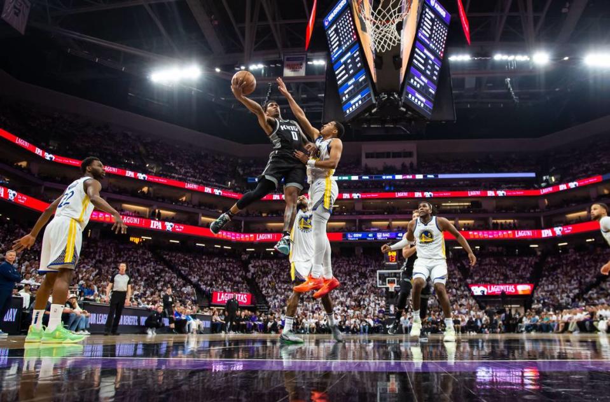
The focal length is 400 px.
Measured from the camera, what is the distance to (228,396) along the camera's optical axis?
4.63ft

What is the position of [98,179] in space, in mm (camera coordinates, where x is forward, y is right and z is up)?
(4984, -2552, 263)

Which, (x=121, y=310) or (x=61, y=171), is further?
(x=61, y=171)

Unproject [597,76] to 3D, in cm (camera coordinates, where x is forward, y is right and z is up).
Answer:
(2975, 2156, 916)

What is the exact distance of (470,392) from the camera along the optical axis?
152cm

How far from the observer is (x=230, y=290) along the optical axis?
2911 cm

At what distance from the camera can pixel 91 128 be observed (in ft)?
109

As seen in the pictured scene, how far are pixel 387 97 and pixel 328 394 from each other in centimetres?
1015

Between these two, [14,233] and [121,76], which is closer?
[14,233]

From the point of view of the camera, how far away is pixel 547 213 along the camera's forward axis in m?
34.2

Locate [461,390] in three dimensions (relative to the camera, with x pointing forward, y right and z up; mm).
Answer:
(1565, 607, -736)

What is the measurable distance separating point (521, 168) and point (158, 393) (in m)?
41.3

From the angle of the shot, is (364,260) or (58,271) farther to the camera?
(364,260)

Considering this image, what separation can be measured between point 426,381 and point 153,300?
580 inches

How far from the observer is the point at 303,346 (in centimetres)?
452

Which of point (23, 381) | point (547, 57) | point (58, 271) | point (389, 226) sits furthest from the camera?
point (389, 226)

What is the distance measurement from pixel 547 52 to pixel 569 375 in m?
23.0

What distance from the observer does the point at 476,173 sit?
36344 millimetres

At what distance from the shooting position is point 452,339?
5.73 metres

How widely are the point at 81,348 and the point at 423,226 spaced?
5.00m

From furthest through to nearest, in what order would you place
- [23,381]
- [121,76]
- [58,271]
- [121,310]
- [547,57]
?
1. [121,76]
2. [547,57]
3. [121,310]
4. [58,271]
5. [23,381]

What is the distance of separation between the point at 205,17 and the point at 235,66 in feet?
12.8

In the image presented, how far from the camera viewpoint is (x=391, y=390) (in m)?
1.58
